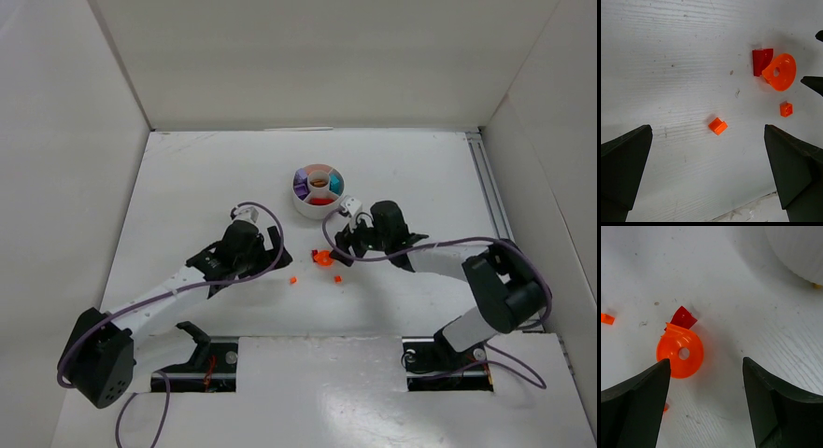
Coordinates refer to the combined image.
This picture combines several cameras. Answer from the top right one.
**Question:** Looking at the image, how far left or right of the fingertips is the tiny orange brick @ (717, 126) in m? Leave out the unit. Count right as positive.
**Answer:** 0.010

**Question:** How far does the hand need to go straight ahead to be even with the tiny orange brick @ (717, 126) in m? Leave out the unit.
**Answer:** 0.039

